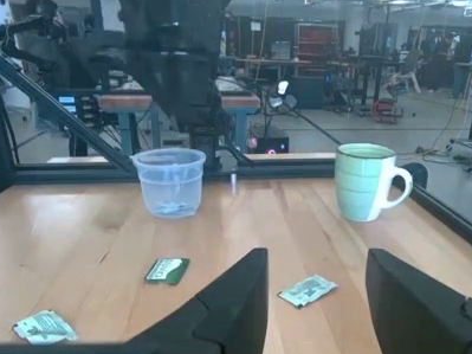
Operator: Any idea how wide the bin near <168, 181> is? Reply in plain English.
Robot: It's about 8.8 centimeters across.
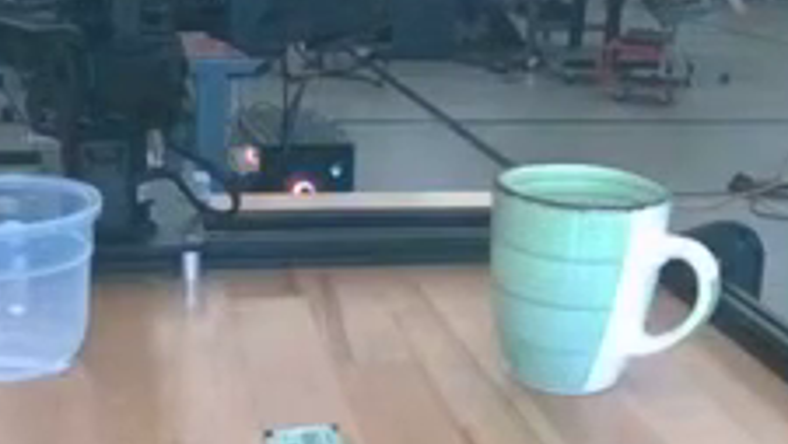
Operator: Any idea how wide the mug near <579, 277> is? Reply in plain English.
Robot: It's about 11.3 centimeters across.
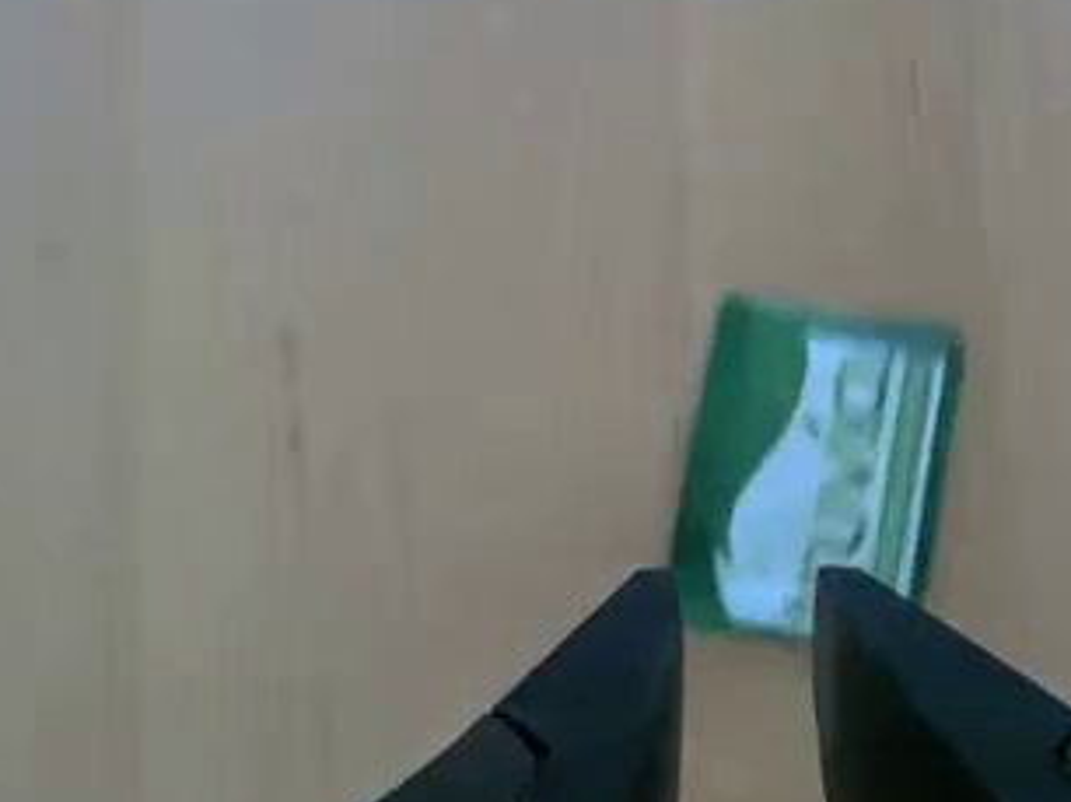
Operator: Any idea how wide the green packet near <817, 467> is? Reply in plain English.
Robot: It's about 3.9 centimeters across.
